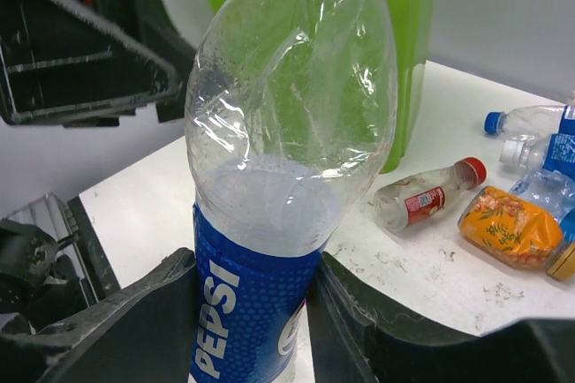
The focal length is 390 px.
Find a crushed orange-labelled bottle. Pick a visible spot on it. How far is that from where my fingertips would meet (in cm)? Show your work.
Where the fingertips would meet: pixel (251, 258), depth ≈ 14.9 cm
Crushed orange-labelled bottle: pixel (513, 229), depth ≈ 40.3 cm
Forward = object depth - fingertip depth = 40.3 - 14.9 = 25.4 cm
Right of the fingertips ≈ 27.2 cm
Down from the fingertips ≈ 0.2 cm
Distance = √(forward² + right² + down²) = √(25.4² + 27.2² + 0.2²) = 37.2 cm
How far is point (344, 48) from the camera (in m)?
0.100
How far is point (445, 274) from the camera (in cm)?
43.8
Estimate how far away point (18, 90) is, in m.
0.176
